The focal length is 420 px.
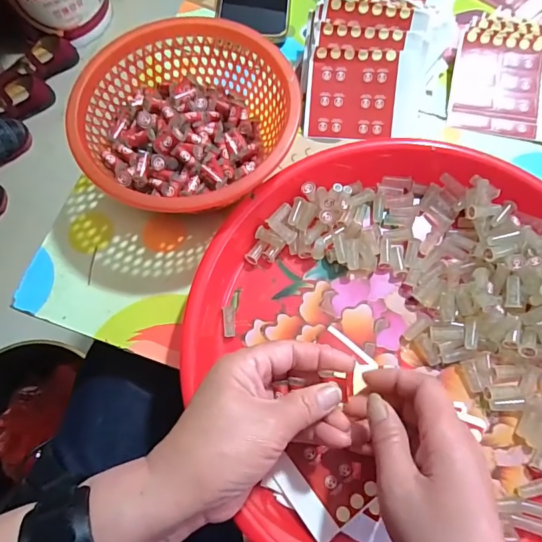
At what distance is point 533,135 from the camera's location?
39.5 cm

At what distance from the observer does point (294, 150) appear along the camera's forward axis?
39.4 cm

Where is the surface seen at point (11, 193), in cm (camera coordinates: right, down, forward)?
(-63.1, -18.8, 101.4)

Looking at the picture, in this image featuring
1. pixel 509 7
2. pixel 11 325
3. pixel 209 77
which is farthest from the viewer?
pixel 11 325

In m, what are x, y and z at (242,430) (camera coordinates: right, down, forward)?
(-0.015, 0.084, 0.222)

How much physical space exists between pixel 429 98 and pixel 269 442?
0.350 m

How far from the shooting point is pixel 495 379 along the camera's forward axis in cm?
31.3

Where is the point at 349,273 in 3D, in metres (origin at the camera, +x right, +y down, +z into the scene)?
(0.064, 0.002, 0.347)

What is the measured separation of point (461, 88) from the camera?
0.406m

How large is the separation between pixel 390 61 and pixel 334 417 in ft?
1.038

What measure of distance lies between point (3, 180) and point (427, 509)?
1130 millimetres

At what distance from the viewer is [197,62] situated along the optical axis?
380 millimetres

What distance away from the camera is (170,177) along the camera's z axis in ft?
1.093

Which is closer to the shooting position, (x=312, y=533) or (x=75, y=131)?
(x=312, y=533)

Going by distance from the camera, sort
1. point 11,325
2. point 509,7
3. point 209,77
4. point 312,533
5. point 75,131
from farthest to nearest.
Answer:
point 11,325 > point 509,7 > point 209,77 > point 75,131 > point 312,533

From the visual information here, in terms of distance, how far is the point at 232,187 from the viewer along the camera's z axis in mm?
313

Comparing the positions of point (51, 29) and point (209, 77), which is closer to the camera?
point (209, 77)

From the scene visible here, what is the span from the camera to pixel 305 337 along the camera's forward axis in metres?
0.331

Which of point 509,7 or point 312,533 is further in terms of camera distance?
point 509,7

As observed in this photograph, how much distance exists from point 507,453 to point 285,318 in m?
0.187

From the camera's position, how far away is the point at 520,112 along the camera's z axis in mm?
399

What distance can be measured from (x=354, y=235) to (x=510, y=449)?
19.4 cm

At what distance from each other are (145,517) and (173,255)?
205 mm
